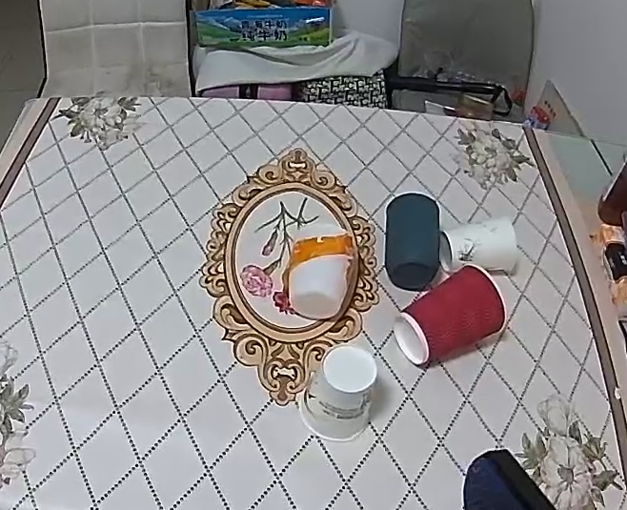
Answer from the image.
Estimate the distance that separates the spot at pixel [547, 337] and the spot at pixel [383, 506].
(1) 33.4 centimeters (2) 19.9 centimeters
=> (1)
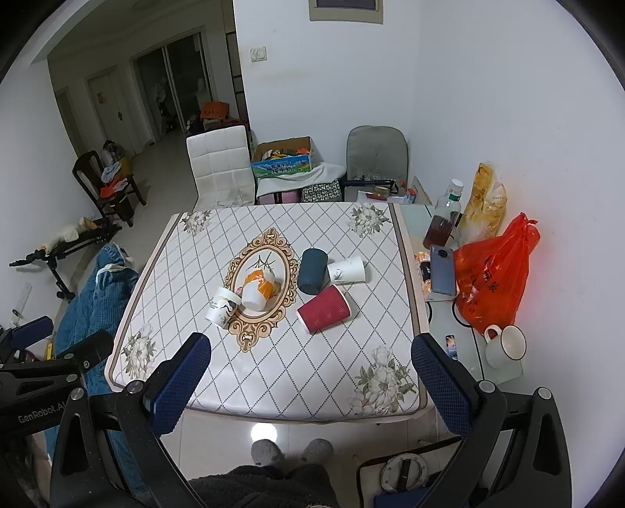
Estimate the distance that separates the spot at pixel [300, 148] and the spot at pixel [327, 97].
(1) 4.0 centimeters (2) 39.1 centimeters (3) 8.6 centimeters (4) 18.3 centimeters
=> (2)
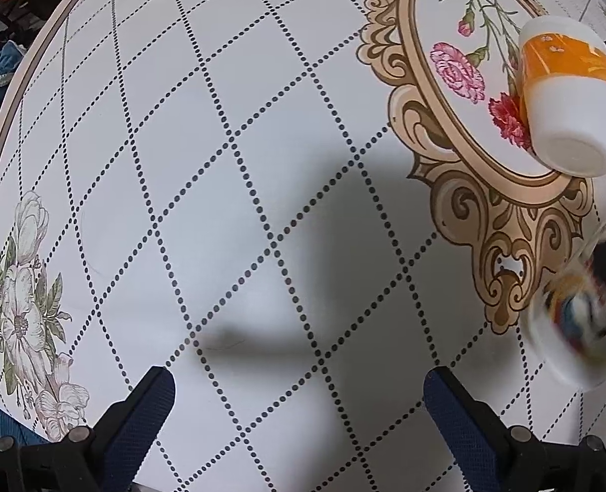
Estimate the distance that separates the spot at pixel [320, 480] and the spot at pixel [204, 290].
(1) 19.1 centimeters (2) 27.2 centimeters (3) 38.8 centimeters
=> (1)
